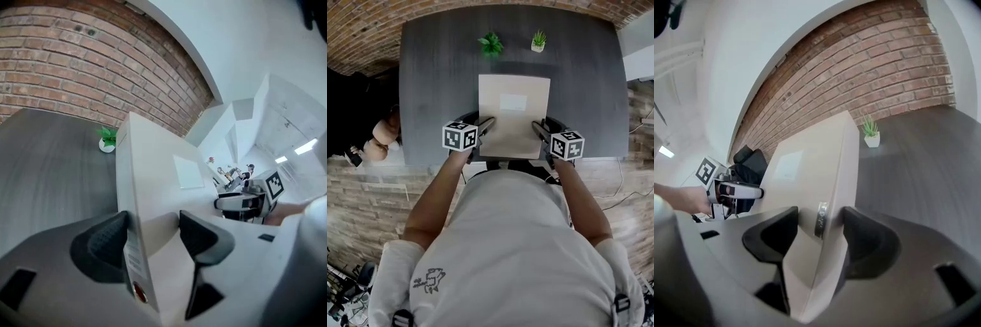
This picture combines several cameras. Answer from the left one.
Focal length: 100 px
What's farther from the viewpoint: pixel [151, 152] or pixel [110, 79]? Answer: pixel [110, 79]
So how far away from us is pixel [110, 106] in this picture (meters)? Leave out the unit. Answer: 0.461
What depth does the camera see pixel [119, 173] at (meters)? Leave out the unit. Answer: 0.098
